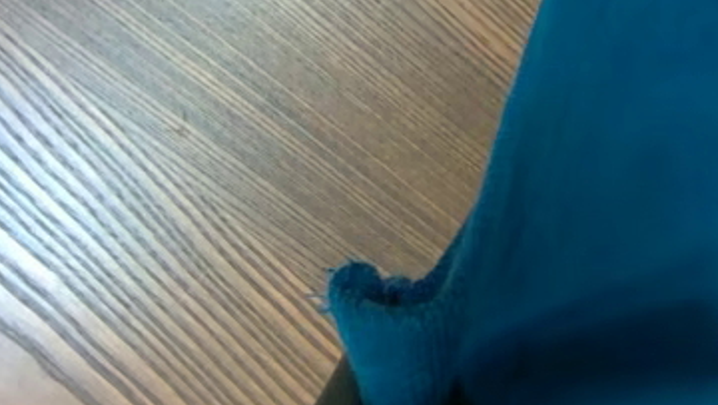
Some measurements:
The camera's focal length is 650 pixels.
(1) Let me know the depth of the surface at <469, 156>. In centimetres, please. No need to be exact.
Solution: 27
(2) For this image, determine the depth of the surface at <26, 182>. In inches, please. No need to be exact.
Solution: 11
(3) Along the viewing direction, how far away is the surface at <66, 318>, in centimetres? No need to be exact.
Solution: 30
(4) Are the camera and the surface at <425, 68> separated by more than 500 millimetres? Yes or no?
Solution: No.
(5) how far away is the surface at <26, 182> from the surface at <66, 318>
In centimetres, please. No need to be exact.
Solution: 6
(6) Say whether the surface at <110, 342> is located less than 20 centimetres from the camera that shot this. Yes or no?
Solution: No.
